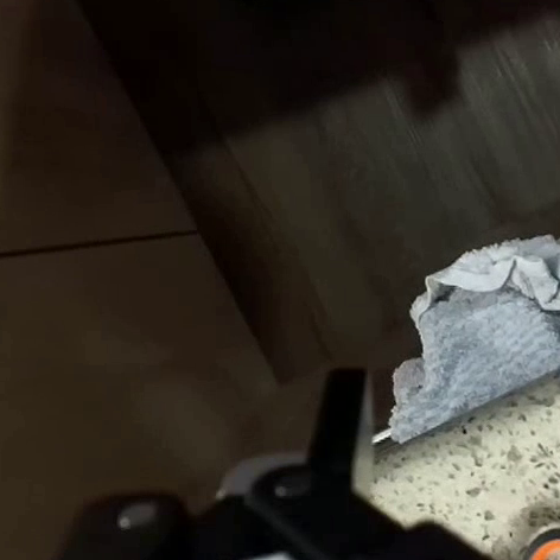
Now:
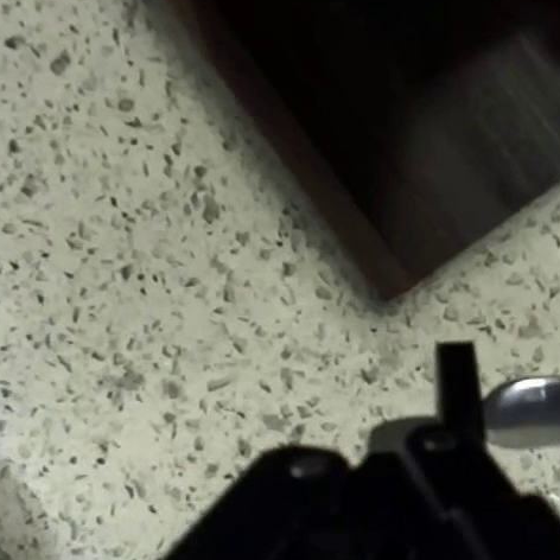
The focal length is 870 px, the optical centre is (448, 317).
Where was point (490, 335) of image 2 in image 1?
out of view
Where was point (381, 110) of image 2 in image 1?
[241, 132]
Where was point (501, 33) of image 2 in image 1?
[365, 78]
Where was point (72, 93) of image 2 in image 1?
out of view
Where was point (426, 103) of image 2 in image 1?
[285, 133]
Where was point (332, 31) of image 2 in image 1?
[204, 47]
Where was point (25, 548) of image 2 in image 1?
out of view
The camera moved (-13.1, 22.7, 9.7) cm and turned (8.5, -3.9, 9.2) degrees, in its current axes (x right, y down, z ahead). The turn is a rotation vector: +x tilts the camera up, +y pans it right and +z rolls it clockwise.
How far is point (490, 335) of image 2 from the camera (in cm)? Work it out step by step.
In image 1: out of view, so can't triangulate
Depth ≈ 23.5 cm
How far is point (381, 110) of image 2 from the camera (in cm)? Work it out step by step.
In image 1: (241, 132)
Lens distortion: small
Without the rotation = (241, 132) rotated by (-8.5, 3.9, -9.2) degrees = (290, 294)
Shift in y = 294 - 110 = 184 px
Pixels from centre = 294 - 317 = -23 px
Depth = (focal length × move down - pixels from centre × move ahead) / shift = (870 × 22.7 - (-23) × 9.7) / 184 = (19749 - (-223.1)) / 184 = 19972.1 / 184 = 108.5 cm
